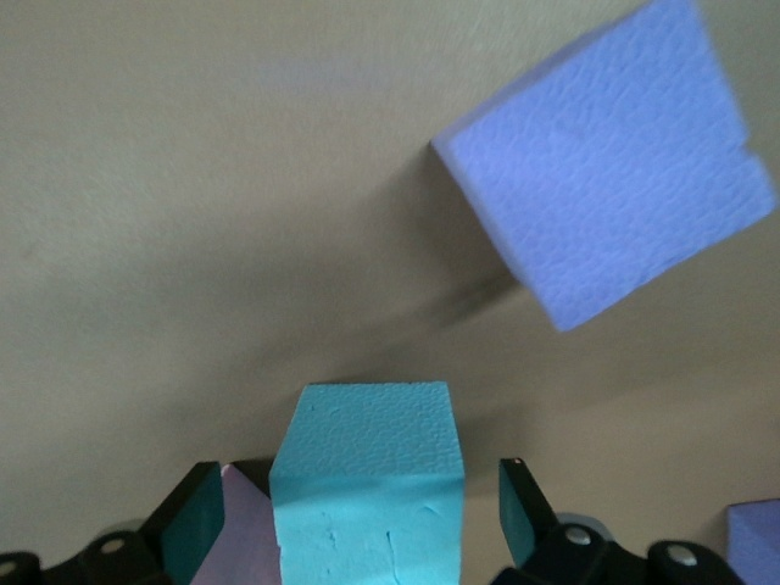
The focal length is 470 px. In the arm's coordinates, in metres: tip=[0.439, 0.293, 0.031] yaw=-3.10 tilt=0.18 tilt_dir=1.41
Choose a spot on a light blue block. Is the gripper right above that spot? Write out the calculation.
Light blue block: pixel (367, 474)
Spot straight below the gripper: (361, 466)
Offset right in the picture ≈ 0.005 m
Offset up in the picture ≈ 0.015 m
Picture right, in the arm's axes = (cos(yaw), sin(yaw)) = (cos(-3.10), sin(-3.10)) = (-0.999, -0.042)
Picture up, in the arm's axes = (-sin(yaw), cos(yaw)) = (0.042, -0.999)
Move = offset right * picture right + offset up * picture up = 0.005 * (-0.999, -0.042) + 0.015 * (0.042, -0.999) = (-0.004, -0.015) m
Goal = tip + move = (0.439, 0.293) + (-0.004, -0.015) = (0.435, 0.278) m
Distance to move = sqrt((-0.004)^2 + (-0.015)^2) = 0.016 m
Lined up (within 0.02 m)? 0.016 < 0.02, so yes
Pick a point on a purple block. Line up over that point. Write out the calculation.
Purple block: pixel (241, 557)
Spot straight below the gripper: (361, 466)
Offset right in the picture ≈ -0.048 m
Offset up in the picture ≈ -0.044 m
Picture right, in the arm's axes = (cos(yaw), sin(yaw)) = (cos(-3.10), sin(-3.10)) = (-0.999, -0.042)
Picture up, in the arm's axes = (-sin(yaw), cos(yaw)) = (0.042, -0.999)
Move = offset right * picture right + offset up * picture up = -0.048 * (-0.999, -0.042) + (-0.044) * (0.042, -0.999) = (0.046, 0.046) m
Goal = tip + move = (0.439, 0.293) + (0.046, 0.046) = (0.485, 0.339) m
Distance to move = sqrt(0.046^2 + 0.046^2) = 0.065 m
Lined up already (within 0.02 m)? 0.065 >= 0.02, so no
